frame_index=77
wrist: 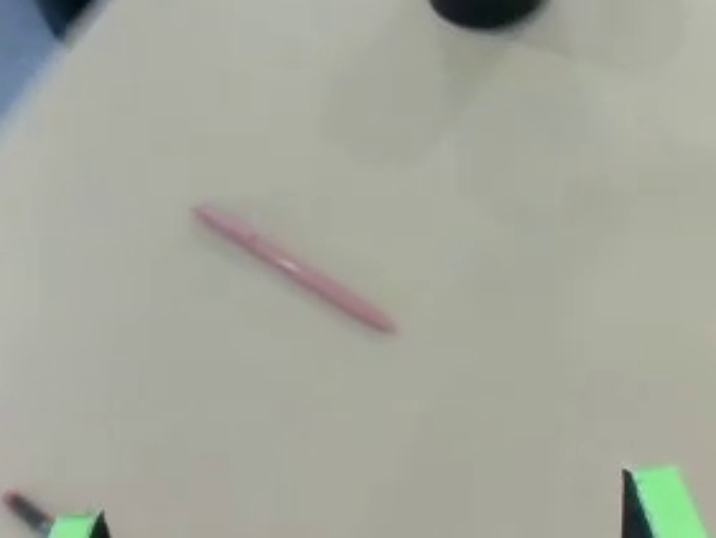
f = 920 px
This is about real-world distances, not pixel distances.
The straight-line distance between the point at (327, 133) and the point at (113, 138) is 14cm.
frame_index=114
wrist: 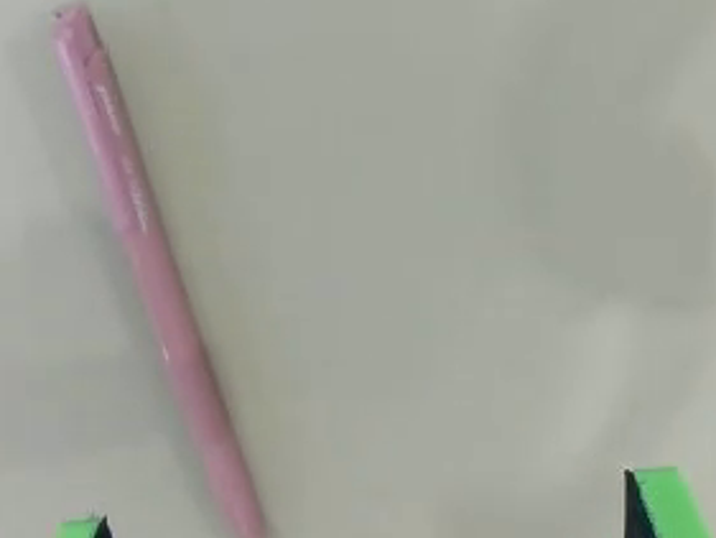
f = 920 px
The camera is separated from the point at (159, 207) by 20cm.
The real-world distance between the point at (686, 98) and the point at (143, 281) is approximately 13cm.
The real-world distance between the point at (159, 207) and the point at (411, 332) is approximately 6cm.
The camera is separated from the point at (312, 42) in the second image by 18cm.
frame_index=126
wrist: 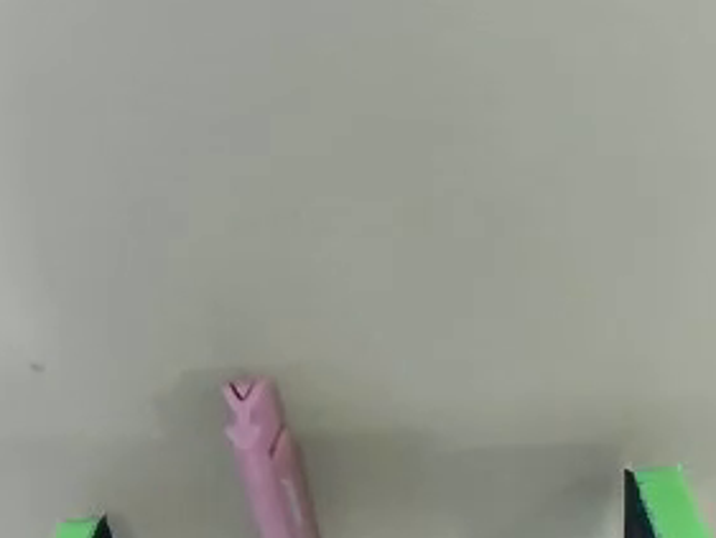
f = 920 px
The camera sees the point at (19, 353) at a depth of 14cm.
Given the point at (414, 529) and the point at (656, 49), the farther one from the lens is the point at (414, 529).
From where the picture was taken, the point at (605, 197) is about 13cm away.
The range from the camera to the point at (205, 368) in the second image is 21cm.
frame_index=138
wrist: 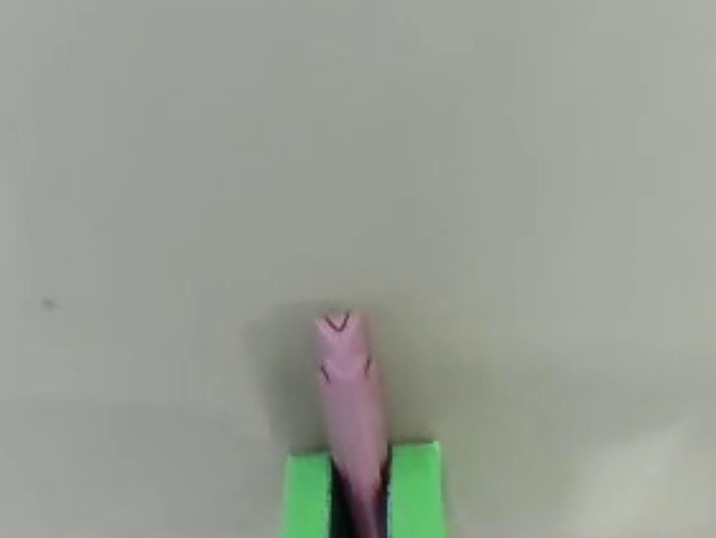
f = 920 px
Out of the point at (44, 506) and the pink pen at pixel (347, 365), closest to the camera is the pink pen at pixel (347, 365).
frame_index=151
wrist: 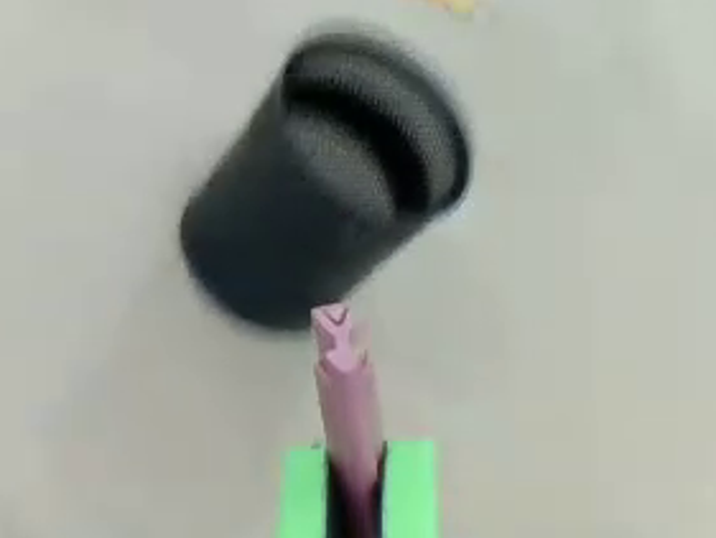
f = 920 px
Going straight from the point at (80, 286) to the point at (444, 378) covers 17cm.
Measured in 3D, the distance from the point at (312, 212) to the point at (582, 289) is 23cm.
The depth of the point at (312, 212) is 32cm.
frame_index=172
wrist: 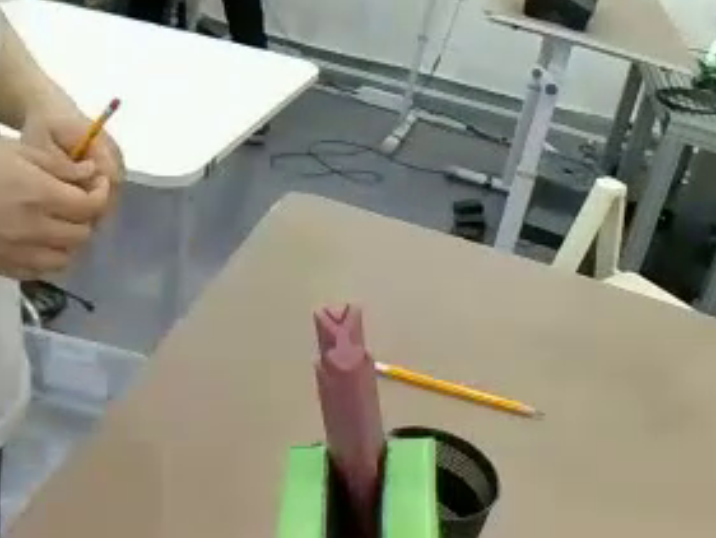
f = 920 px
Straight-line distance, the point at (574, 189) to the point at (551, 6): 123cm.
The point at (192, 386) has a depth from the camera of 72cm.
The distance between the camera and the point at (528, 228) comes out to 316cm.
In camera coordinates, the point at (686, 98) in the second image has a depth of 19cm.
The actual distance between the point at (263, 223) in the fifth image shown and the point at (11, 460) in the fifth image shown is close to 13cm.
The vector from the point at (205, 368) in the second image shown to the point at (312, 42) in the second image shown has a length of 8cm.
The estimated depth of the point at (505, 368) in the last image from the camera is 84cm.
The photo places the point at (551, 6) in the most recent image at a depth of 224cm.
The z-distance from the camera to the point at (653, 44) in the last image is 236cm.
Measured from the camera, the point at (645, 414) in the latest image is 82cm away.
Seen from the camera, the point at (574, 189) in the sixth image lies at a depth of 337cm.
